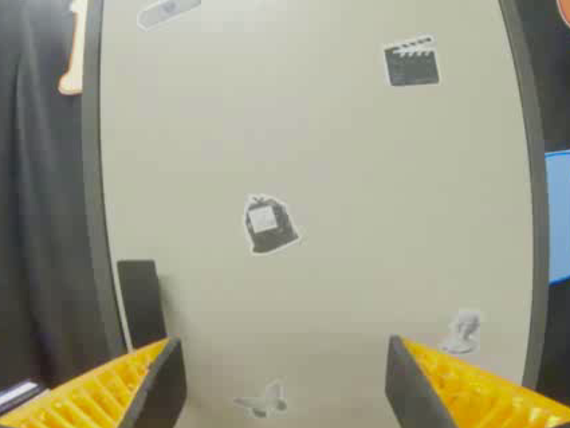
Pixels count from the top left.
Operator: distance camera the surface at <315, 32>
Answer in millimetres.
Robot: Roughly 275 millimetres.
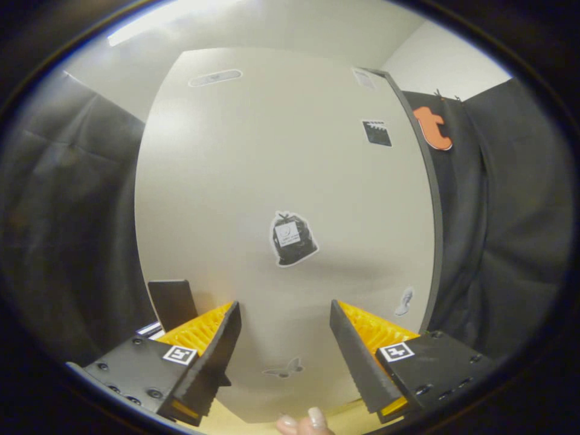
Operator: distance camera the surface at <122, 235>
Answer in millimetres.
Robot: Roughly 559 millimetres.
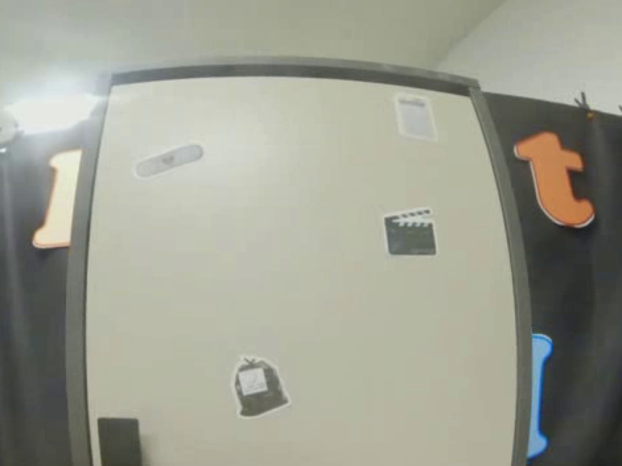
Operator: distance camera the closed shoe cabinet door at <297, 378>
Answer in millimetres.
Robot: Roughly 258 millimetres.
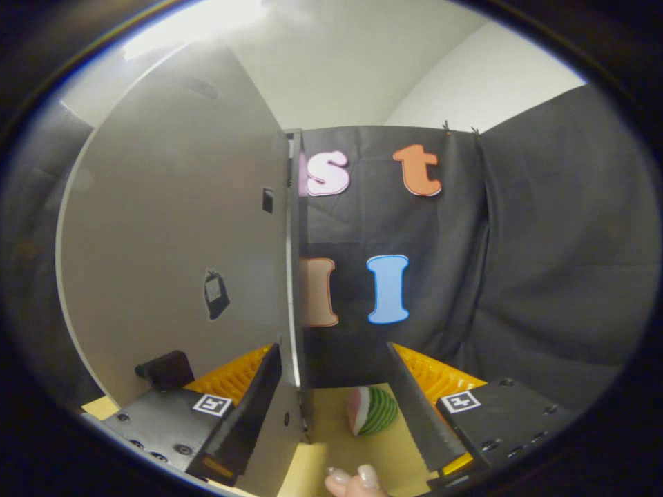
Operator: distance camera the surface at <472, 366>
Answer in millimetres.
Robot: Roughly 622 millimetres.
